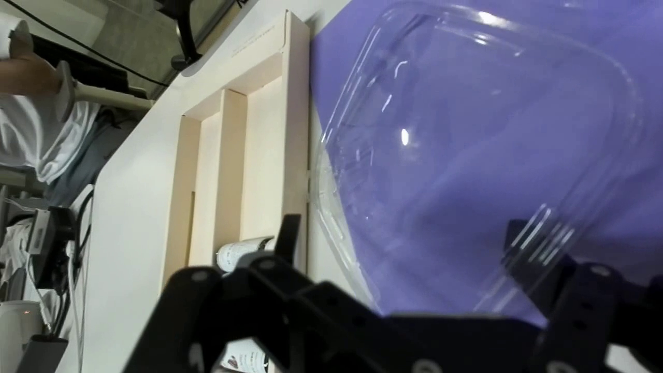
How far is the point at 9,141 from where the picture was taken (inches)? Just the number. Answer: 47.1
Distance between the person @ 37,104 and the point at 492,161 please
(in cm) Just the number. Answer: 134.3
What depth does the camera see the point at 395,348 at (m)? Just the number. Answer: 0.074
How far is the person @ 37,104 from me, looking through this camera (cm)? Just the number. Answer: 111.6
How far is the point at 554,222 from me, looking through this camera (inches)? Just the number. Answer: 6.9
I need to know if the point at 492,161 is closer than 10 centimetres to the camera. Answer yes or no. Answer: No.
